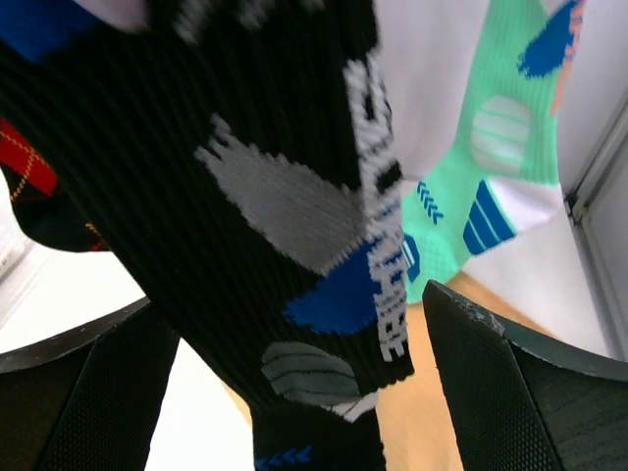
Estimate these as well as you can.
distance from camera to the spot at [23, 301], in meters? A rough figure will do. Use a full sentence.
The z-distance from the camera to the spot at [23, 301] is 0.45 m.
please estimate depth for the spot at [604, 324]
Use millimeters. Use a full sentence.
The estimated depth of the spot at [604, 324] from the camera is 382 mm.
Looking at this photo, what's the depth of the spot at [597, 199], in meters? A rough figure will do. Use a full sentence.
The depth of the spot at [597, 199] is 0.50 m.
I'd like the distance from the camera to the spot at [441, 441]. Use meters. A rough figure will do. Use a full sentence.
The spot at [441, 441] appears at a camera distance of 0.31 m.
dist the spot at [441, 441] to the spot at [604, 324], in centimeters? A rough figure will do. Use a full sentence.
A string stretched from the spot at [441, 441] to the spot at [604, 324] would measure 22 cm.
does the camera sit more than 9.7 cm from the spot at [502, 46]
Yep.
